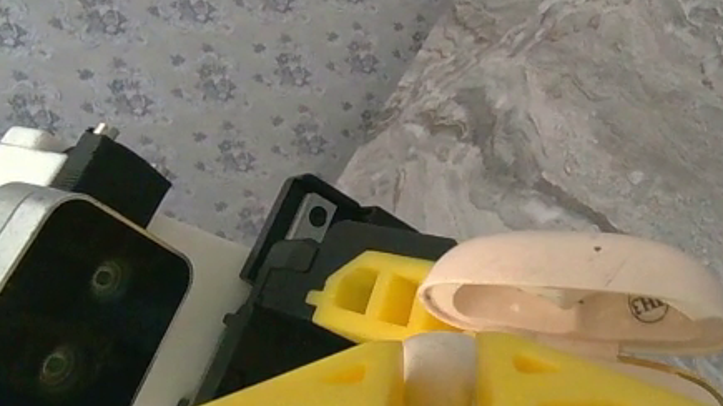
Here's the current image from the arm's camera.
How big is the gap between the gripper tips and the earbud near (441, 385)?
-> 7 millimeters
